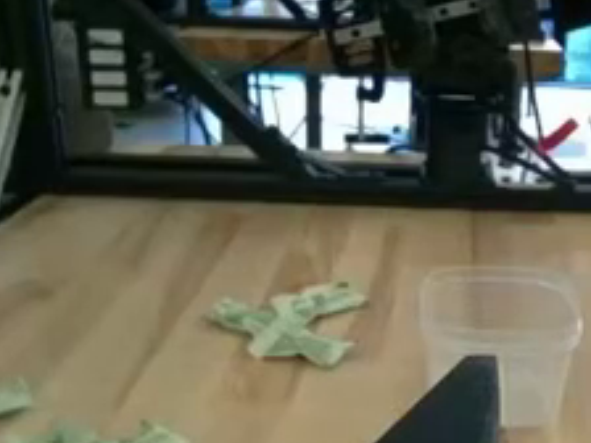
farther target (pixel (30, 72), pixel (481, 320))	pixel (30, 72)
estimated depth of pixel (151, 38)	79 cm
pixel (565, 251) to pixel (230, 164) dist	32 cm
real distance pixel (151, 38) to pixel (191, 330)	34 cm
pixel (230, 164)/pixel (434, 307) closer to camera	pixel (434, 307)
